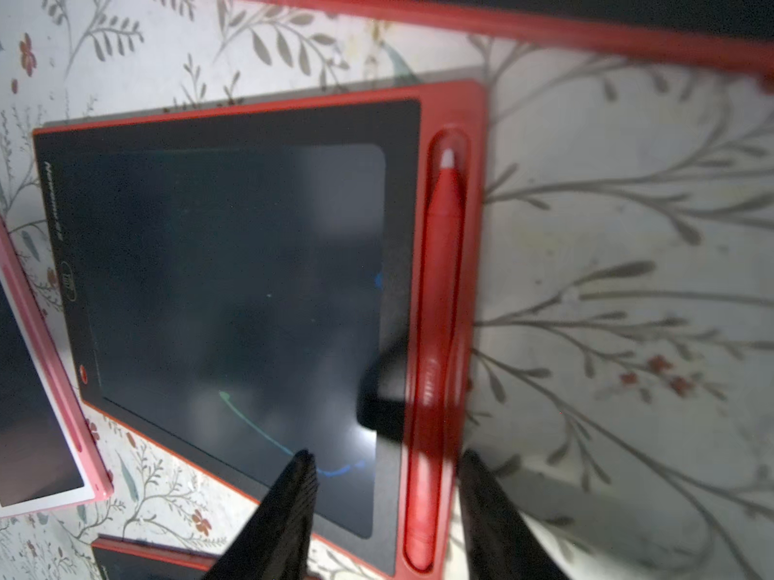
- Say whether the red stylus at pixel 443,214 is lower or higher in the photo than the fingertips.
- higher
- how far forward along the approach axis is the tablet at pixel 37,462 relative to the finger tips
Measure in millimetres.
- 101 millimetres
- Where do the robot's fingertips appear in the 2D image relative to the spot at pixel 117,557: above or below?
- above
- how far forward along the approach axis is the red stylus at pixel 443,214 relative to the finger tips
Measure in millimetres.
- 15 millimetres
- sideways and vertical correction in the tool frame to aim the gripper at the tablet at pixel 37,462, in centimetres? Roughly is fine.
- left: 27 centimetres, down: 14 centimetres
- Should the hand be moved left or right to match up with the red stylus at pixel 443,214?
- right
